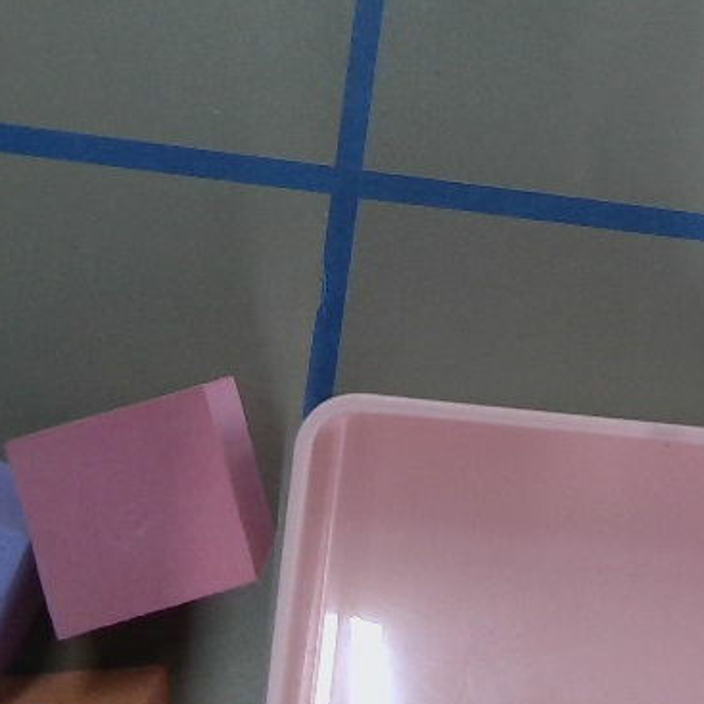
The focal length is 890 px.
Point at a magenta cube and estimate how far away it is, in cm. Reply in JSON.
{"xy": [142, 495], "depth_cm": 25.9}
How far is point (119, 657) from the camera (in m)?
0.316
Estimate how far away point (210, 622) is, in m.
0.318
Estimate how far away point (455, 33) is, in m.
0.322
